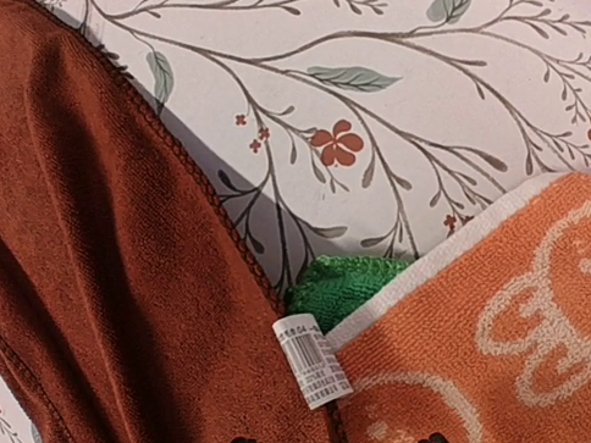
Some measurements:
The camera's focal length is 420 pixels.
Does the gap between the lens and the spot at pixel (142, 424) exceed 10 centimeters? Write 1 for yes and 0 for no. 1
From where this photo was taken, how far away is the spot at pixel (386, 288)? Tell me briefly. Roughly 11.2 centimeters from the viewpoint.
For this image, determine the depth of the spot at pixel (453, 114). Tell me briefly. Roughly 12.0 centimeters from the viewpoint.
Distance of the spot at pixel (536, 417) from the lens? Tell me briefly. Its depth is about 9.2 centimeters.
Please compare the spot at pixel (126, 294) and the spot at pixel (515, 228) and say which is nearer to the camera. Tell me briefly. I'd say the spot at pixel (515, 228).
